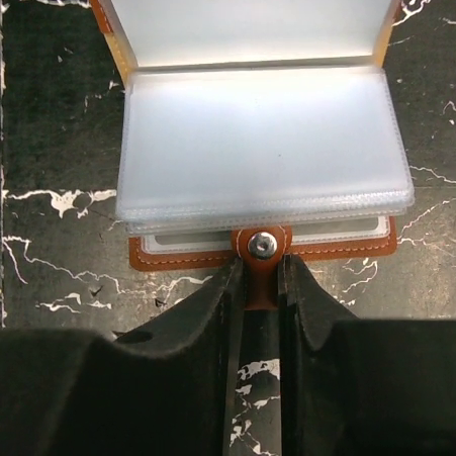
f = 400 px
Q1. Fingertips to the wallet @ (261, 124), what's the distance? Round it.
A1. 5 cm, roughly.

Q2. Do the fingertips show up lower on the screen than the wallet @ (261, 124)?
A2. Yes.

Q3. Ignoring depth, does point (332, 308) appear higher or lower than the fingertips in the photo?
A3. In the photo, point (332, 308) appears lower than the fingertips.

